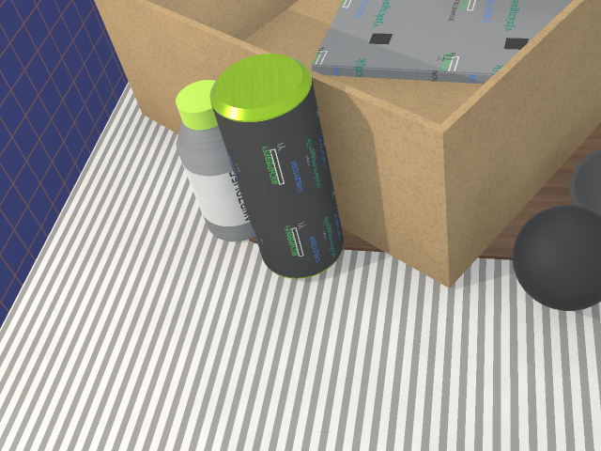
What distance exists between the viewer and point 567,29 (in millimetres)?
399

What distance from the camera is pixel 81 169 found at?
1.037m

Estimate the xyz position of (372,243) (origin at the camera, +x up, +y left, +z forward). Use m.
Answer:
(-0.011, -0.045, 0.466)

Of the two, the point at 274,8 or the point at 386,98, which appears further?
the point at 274,8

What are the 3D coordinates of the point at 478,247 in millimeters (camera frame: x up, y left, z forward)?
(-13, -105, 440)

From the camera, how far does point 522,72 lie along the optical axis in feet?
1.251

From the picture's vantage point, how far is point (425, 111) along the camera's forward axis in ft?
1.766

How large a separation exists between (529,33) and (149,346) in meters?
0.362

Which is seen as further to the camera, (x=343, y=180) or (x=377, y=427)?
(x=343, y=180)

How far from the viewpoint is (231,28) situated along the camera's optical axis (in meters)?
0.625

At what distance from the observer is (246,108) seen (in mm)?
363

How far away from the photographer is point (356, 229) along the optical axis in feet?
1.538

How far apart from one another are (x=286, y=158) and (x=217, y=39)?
0.103 meters

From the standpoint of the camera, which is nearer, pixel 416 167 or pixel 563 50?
pixel 416 167

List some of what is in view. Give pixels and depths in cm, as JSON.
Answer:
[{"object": "ball", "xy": [561, 257], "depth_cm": 37.4}]

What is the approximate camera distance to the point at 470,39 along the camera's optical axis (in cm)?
57.1

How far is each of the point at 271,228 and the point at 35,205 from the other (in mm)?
602

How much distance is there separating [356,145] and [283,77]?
5.9 centimetres
